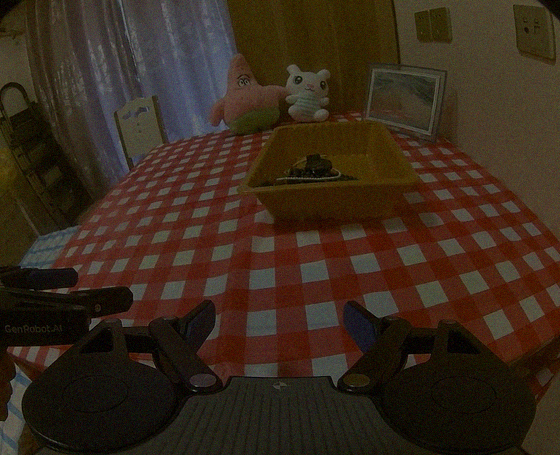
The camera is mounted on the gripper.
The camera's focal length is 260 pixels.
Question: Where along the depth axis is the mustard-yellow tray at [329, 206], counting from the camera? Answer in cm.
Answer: 30.7 cm.

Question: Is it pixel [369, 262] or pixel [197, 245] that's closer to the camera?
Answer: Pixel [369, 262].

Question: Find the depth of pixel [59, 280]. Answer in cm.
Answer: 17.5 cm.

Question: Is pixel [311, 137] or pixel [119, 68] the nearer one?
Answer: Pixel [311, 137].

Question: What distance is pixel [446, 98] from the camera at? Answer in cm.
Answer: 45.7 cm.

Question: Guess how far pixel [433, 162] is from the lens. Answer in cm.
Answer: 41.6 cm.

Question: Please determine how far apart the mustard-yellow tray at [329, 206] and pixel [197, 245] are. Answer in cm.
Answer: 17.9 cm.

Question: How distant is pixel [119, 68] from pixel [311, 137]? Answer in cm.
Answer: 166.5 cm.

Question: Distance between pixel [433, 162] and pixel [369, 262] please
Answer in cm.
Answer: 30.1 cm.

